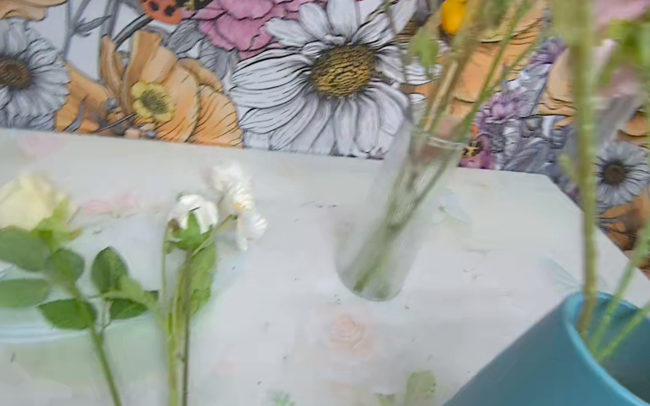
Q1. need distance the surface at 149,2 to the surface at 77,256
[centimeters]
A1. Straight line: 31 centimeters.

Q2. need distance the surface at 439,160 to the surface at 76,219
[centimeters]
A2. Straight line: 40 centimeters.

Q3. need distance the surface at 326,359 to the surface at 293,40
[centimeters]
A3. Straight line: 42 centimeters.

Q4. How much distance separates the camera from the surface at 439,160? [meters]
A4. It's about 0.37 meters away.

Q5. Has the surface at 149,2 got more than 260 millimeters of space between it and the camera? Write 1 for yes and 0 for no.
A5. 1

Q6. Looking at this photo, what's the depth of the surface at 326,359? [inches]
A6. Estimated at 15 inches.

